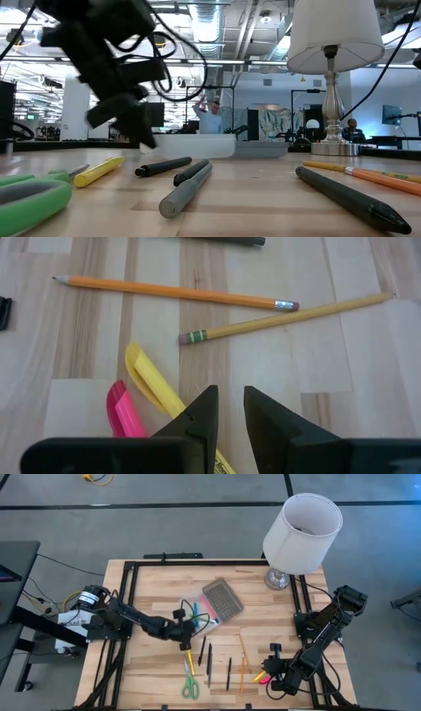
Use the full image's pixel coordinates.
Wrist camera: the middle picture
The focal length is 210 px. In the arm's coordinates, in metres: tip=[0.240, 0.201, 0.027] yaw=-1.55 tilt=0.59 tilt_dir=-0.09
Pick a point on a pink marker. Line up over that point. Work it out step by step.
Pink marker: pixel (125, 411)
Spot straight below the gripper: (221, 396)
Gap right in the image ≈ -0.062 m
Gap up in the image ≈ -0.011 m
Image right, in the arm's axes = (cos(yaw), sin(yaw)) = (cos(-1.55), sin(-1.55)) = (0.021, -1.000)
Image up, in the arm's axes = (-sin(yaw), cos(yaw)) = (1.000, 0.021)
Move = gap right × image right + gap up × image up = -0.062 × (0.021, -1.000) + (-0.011) × (1.000, 0.021) = (-0.012, 0.062) m
New position = tip + move = (0.240, 0.201) + (-0.012, 0.062) = (0.228, 0.263) m
Distance to move = √((-0.012)² + 0.062²) = 0.063 m
Lined up before the move (within 0.02 m)? 0.063 ≥ 0.02, so no
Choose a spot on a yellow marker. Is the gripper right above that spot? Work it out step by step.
Yellow marker: pixel (155, 385)
Spot straight below the gripper: (221, 396)
Gap right in the image ≈ -0.046 m
Gap up in the image ≈ 0.007 m
Image right, in the arm's axes = (cos(yaw), sin(yaw)) = (cos(-1.55), sin(-1.55)) = (0.021, -1.000)
Image up, in the arm's axes = (-sin(yaw), cos(yaw)) = (1.000, 0.021)
Move = gap right × image right + gap up × image up = -0.046 × (0.021, -1.000) + 0.007 × (1.000, 0.021) = (0.006, 0.046) m
New position = tip + move = (0.240, 0.201) + (0.006, 0.046) = (0.246, 0.247) m
Distance to move = √(0.006² + 0.046²) = 0.046 m
Lined up (within 0.02 m)? 0.046 ≥ 0.02, so no
